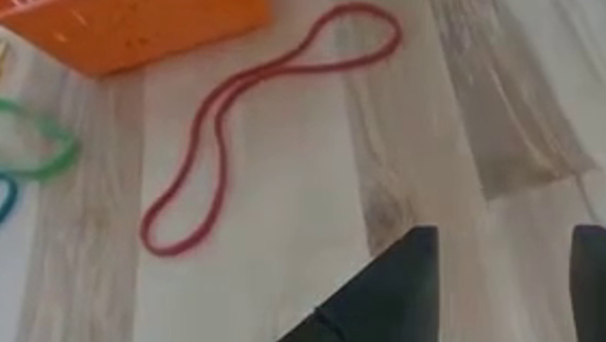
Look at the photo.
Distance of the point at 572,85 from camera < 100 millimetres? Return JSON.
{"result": false}
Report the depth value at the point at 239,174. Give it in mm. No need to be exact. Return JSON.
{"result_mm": 286}
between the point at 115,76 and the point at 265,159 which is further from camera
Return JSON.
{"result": "point at 115,76"}
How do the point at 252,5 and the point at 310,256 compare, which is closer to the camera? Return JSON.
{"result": "point at 310,256"}
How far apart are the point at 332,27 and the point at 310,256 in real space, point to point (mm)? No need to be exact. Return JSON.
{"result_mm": 111}
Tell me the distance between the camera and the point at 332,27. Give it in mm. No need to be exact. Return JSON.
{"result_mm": 313}
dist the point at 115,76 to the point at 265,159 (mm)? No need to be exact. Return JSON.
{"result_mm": 98}
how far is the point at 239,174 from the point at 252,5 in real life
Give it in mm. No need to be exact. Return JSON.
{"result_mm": 74}
